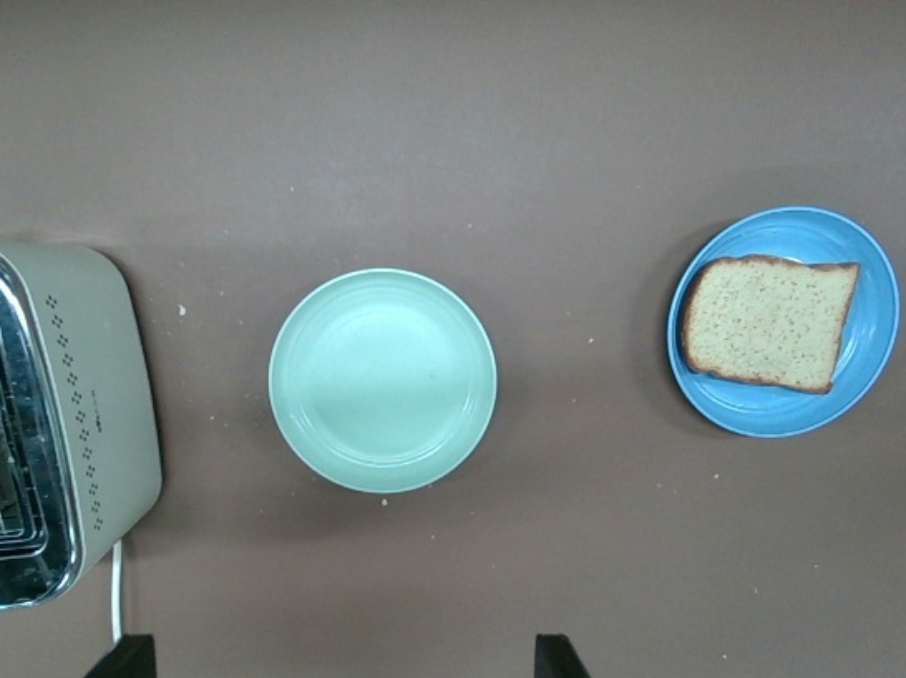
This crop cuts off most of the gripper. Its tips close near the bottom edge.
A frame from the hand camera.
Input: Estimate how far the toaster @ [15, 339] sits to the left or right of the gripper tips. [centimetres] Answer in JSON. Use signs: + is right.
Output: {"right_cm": -22.3}
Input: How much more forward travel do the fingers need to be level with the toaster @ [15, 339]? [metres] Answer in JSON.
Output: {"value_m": 0.242}
